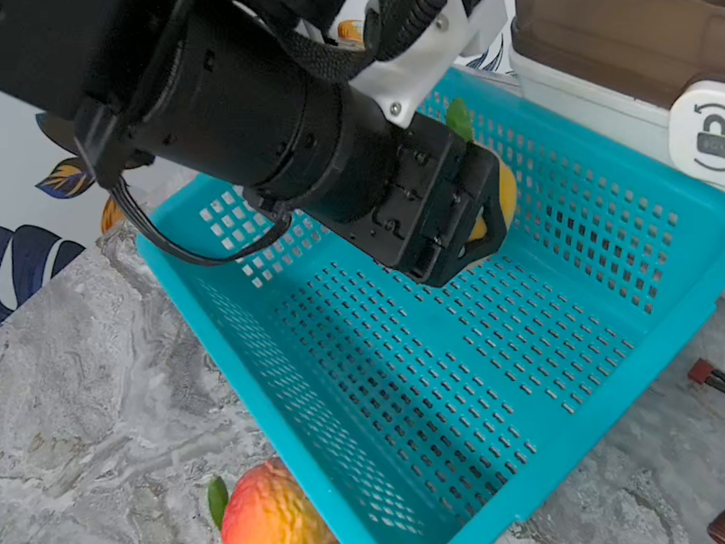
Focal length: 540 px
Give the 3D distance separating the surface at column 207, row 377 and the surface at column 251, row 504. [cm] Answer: ~18 cm
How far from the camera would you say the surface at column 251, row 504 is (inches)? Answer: ~12 in
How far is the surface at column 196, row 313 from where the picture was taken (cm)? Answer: ~37 cm
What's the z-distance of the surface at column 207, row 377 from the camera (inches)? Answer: ~19 in
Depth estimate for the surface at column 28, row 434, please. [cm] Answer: ~51 cm
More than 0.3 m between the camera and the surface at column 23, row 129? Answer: Yep
